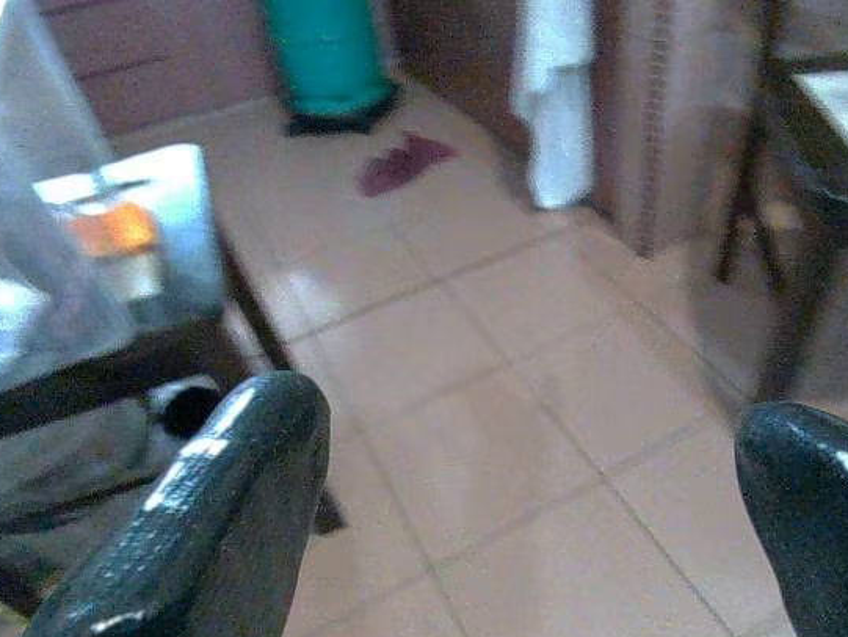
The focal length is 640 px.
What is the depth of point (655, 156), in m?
1.083
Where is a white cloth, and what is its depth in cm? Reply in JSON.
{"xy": [555, 46], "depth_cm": 108.2}
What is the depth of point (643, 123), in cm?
106.1
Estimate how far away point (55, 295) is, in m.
0.520
